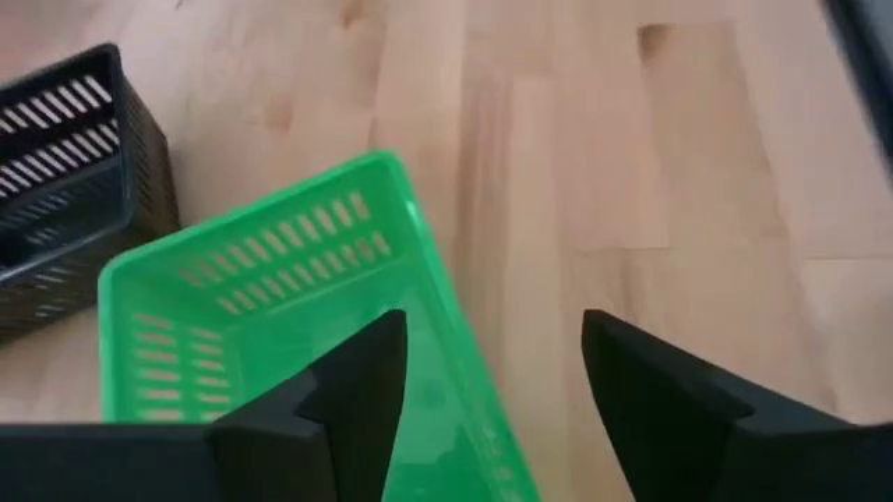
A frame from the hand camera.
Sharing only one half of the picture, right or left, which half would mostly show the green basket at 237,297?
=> left
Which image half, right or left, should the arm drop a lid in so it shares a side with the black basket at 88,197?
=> left
